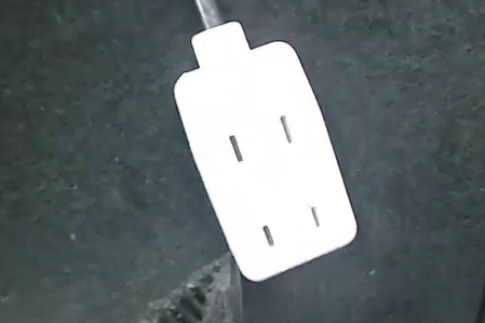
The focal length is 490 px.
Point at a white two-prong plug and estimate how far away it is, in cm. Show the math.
Pixel: (253, 121)
Endpoints: (215, 27), (306, 261)
Apparent size = √((306 - 215)² + (261 - 27)²) = 251 px
Real size ≈ 5.9 cm
Distance from the camera = focal length × real size / apparent size = 490 × 5.9 / 251 = 11.5 cm
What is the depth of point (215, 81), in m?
0.110
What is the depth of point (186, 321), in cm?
10.2
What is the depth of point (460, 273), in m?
0.151
